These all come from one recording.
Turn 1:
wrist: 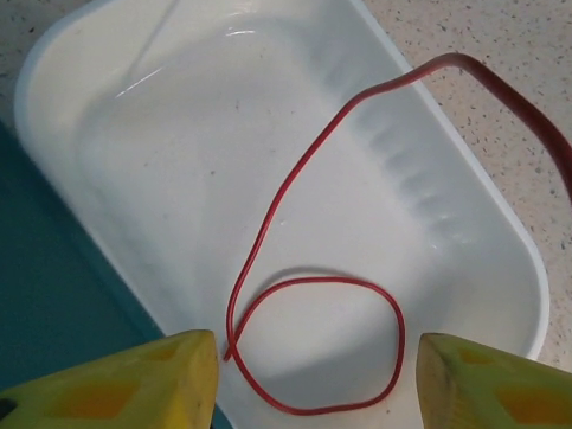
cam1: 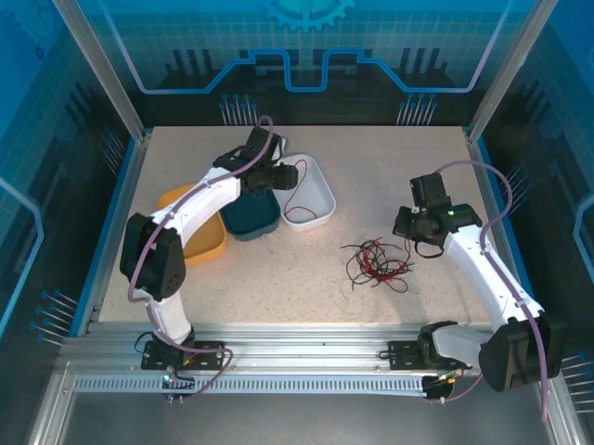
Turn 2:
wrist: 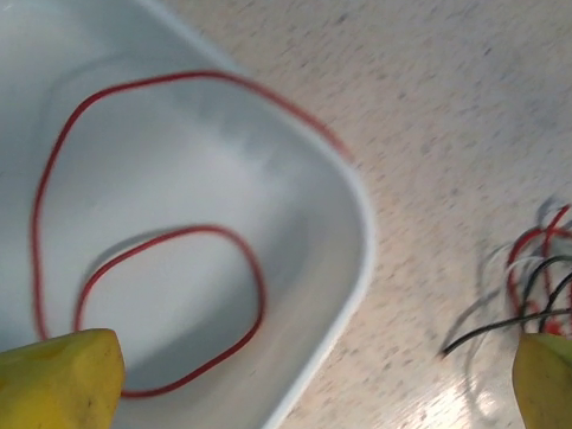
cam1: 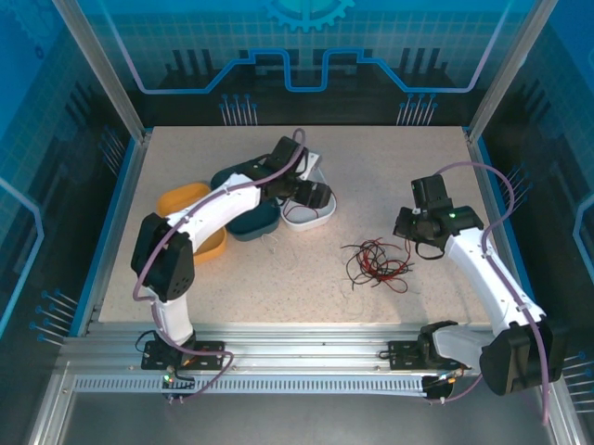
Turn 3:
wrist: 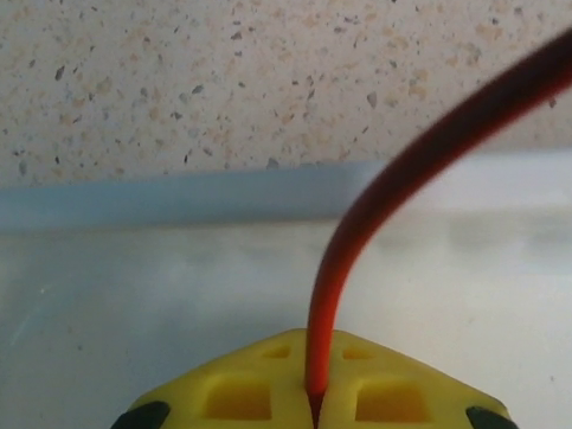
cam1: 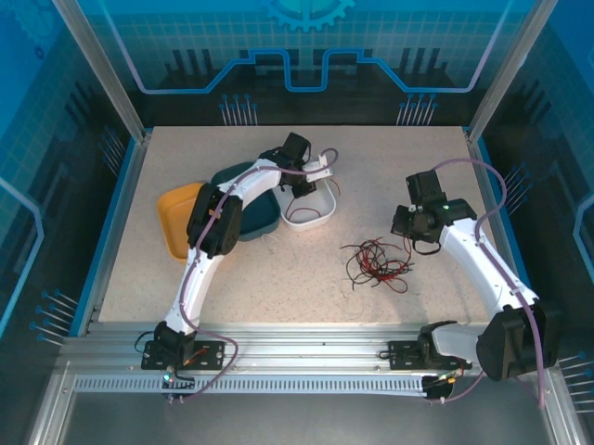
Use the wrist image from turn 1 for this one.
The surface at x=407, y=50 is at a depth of 0.293 meters.
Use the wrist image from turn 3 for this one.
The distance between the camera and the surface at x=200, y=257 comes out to 0.110 meters.
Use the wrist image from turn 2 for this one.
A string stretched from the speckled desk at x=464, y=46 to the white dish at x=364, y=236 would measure 0.175 meters.
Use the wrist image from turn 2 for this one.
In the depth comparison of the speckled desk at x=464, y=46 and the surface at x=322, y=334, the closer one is the surface at x=322, y=334.
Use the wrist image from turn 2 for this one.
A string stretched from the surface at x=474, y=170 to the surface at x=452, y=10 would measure 0.109 meters.
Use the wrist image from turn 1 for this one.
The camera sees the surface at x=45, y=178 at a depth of 0.178 meters.
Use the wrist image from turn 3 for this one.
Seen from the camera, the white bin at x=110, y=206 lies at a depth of 0.118 meters.
